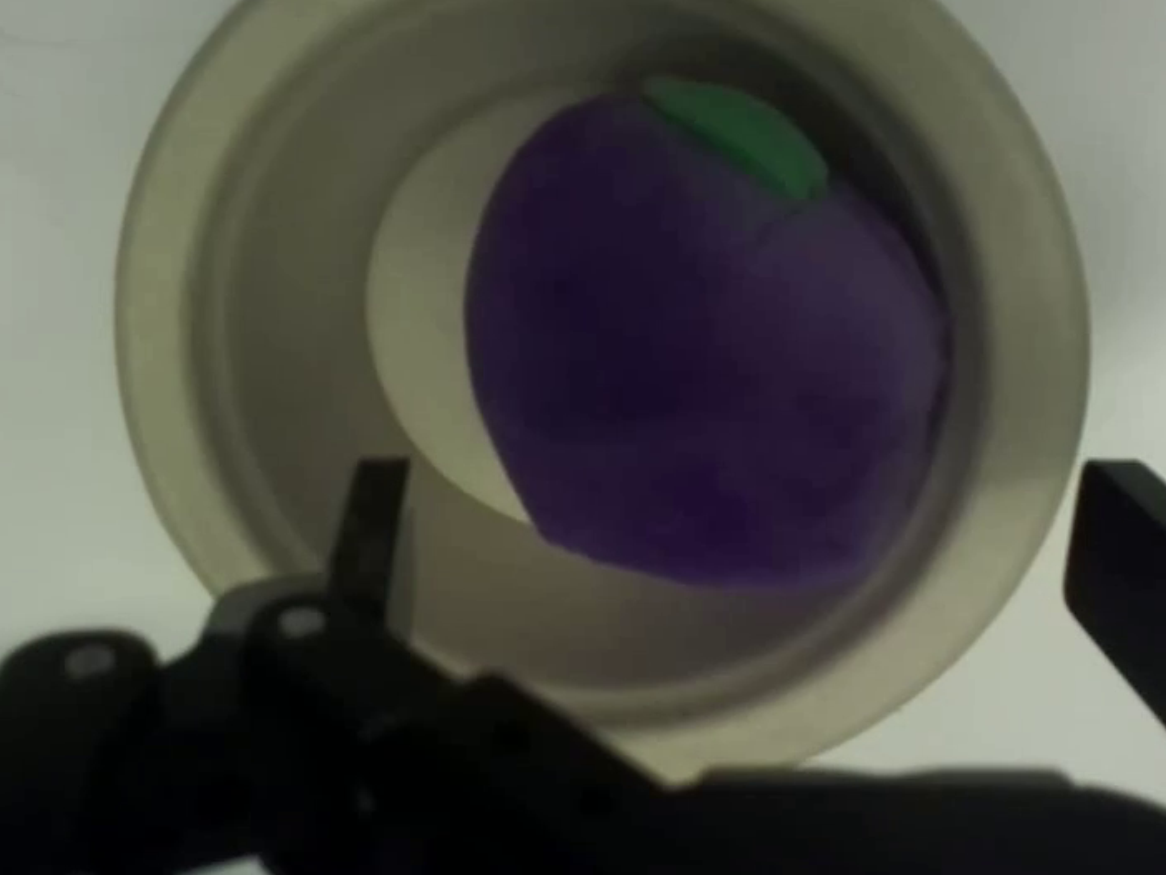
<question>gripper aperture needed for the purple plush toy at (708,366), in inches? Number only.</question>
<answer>2.9</answer>
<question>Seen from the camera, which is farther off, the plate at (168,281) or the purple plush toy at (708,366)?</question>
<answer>plate</answer>
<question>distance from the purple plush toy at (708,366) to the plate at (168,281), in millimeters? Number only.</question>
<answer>99</answer>
